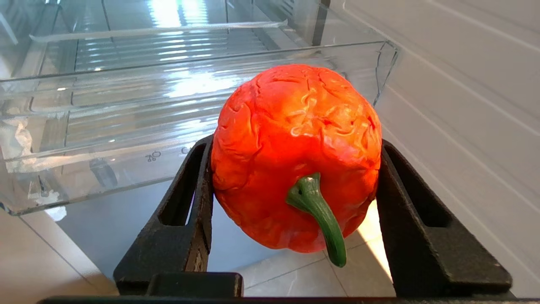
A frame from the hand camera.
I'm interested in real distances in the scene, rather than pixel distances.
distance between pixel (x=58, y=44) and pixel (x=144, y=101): 298 mm.
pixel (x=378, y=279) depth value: 1119 mm.
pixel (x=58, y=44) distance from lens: 438 mm.
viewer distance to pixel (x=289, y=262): 1140 mm.
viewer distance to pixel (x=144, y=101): 275 mm.
